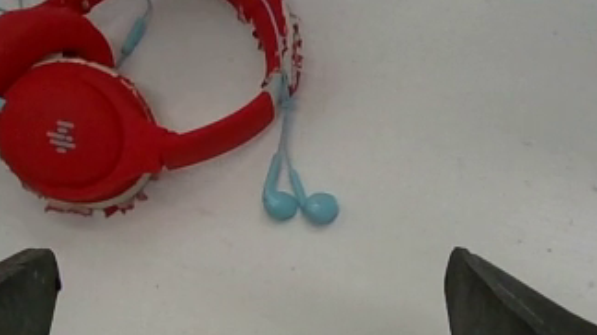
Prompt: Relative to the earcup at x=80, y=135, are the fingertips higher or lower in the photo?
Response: Lower

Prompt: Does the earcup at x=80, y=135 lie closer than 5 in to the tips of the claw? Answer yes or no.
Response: No

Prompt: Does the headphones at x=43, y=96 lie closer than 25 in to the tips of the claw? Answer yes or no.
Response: Yes

